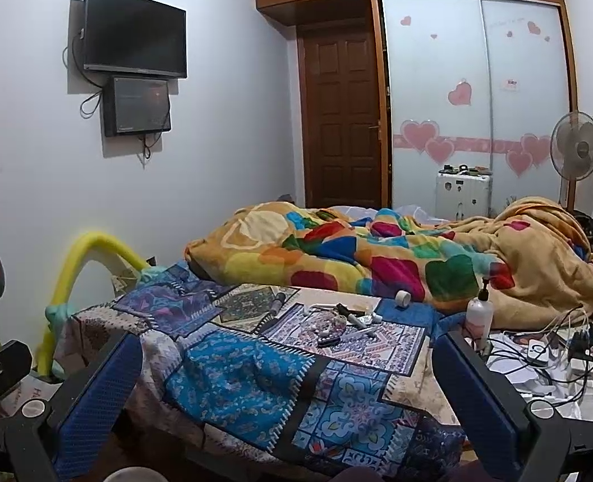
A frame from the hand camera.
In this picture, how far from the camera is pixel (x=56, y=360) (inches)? 29.3 inches.
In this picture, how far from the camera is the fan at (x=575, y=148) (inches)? 58.7 inches.
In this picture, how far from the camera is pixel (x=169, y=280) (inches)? 41.6 inches.
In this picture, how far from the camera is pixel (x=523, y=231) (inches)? 33.9 inches.
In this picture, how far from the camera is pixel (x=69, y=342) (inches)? 29.5 inches.
